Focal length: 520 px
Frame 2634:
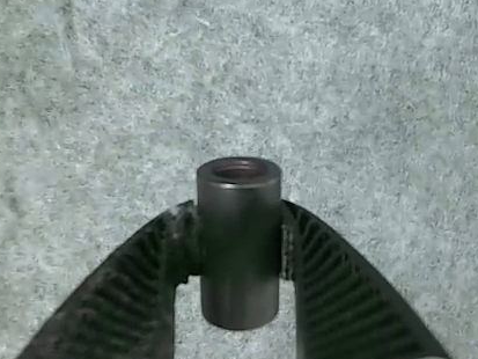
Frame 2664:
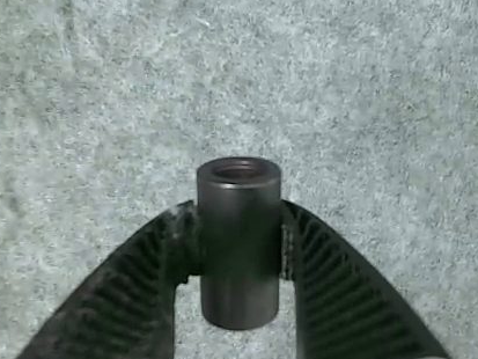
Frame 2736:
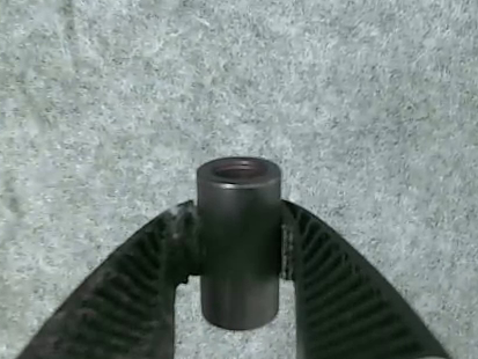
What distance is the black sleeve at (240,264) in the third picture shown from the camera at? The camera is 5.0 in from the black sleeve at (240,264) in the third picture shown.
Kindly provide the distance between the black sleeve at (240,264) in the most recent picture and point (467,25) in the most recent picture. I get 5.9 in.
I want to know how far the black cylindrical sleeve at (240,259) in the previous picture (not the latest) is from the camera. The camera is 5.0 in from the black cylindrical sleeve at (240,259) in the previous picture (not the latest).
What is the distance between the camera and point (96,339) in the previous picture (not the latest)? Maybe 3.5 in.
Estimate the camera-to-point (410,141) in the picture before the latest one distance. The depth is 8.5 in.
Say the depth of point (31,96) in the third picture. It's about 7.9 in away.
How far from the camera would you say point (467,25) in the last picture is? Point (467,25) in the last picture sits about 8.2 in away.
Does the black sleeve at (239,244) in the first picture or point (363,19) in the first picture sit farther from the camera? Point (363,19) in the first picture is farther.
